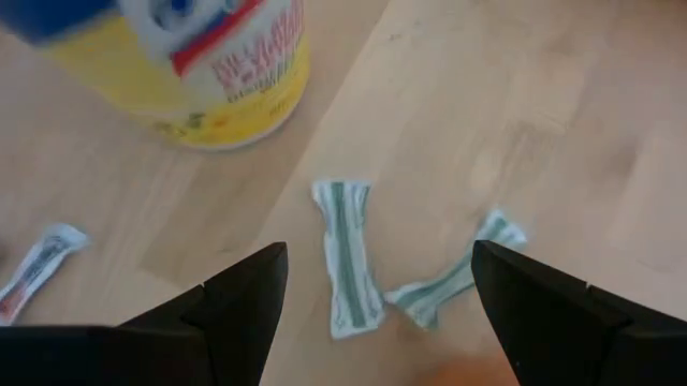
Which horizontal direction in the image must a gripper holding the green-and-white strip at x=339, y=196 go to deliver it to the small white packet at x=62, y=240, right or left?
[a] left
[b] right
a

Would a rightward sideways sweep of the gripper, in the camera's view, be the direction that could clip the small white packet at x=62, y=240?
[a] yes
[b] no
b

